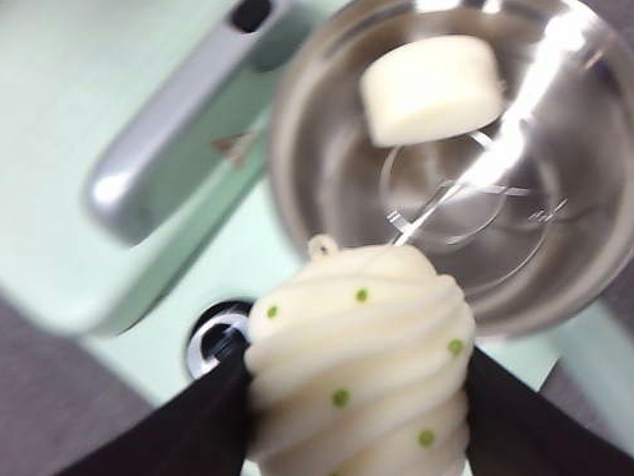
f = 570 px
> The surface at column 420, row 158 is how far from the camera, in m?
approx. 0.277 m
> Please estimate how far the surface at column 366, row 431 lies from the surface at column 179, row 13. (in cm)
approx. 26.5 cm
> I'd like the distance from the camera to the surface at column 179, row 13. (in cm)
approx. 30.5 cm
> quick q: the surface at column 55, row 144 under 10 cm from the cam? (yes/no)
no
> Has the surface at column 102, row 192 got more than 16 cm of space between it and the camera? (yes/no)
yes
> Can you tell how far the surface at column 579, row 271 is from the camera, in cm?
approx. 22.1 cm
